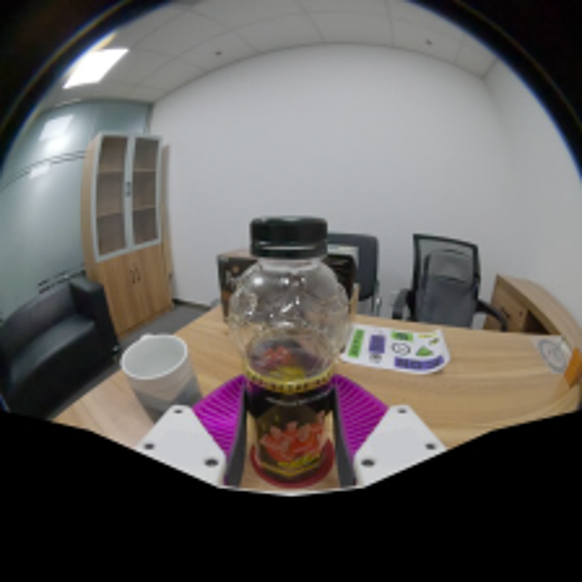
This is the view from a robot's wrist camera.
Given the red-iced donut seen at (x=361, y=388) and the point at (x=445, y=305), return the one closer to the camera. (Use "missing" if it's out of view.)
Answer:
missing
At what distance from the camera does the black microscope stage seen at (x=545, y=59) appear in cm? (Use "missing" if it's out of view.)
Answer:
missing
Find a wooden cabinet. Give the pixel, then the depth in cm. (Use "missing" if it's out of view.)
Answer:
(x=128, y=229), 161.0 cm
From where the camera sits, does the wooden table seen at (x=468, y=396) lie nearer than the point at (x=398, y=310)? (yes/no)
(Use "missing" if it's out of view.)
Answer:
Yes.
